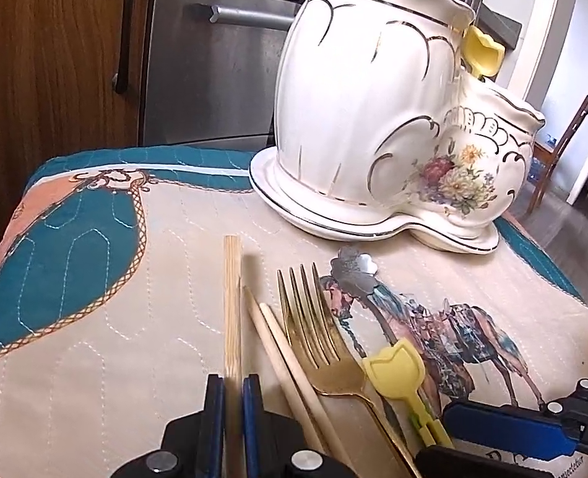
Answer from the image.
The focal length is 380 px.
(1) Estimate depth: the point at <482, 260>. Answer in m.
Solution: 0.260 metres
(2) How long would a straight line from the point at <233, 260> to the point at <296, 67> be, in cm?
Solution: 9.8 centimetres
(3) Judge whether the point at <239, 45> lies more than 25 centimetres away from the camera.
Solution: Yes
